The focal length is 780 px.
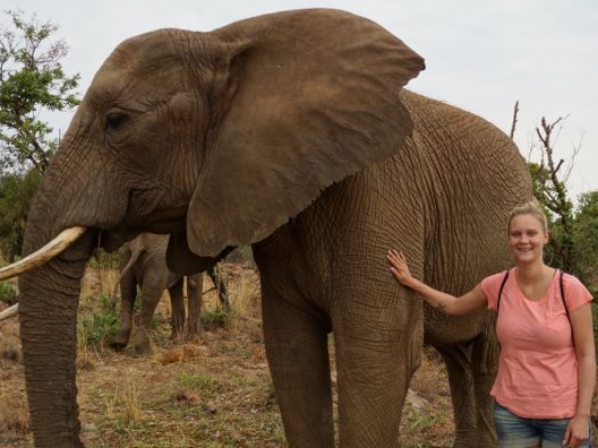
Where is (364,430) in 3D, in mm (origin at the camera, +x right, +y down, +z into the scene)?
(317, 1006, 3797)

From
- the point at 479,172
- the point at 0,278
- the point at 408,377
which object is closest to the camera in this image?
the point at 0,278

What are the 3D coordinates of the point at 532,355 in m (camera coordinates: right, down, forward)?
(1.01, 0.57, 3.35)

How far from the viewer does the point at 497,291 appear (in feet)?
11.9

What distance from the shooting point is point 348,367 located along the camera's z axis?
12.4ft

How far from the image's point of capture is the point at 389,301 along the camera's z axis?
374cm

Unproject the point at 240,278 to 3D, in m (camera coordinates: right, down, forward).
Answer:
(-1.24, 1.17, 16.63)

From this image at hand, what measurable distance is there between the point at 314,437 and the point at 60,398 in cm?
155

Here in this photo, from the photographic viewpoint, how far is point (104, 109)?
11.7 ft

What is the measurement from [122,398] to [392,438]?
3.49 meters

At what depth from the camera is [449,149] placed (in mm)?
4539

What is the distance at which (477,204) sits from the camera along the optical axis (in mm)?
4676

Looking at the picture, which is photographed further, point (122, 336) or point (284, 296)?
point (122, 336)

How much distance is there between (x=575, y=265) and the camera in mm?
9164

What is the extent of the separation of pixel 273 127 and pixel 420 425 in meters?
3.81

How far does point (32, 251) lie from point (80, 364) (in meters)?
5.64

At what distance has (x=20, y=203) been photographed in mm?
16273

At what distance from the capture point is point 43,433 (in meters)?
3.46

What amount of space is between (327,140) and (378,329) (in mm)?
945

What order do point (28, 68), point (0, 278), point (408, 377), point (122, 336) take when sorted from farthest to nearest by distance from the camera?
1. point (28, 68)
2. point (122, 336)
3. point (408, 377)
4. point (0, 278)

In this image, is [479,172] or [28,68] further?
[28,68]

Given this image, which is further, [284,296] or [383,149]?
[284,296]

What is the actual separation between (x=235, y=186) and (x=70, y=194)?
2.44 feet
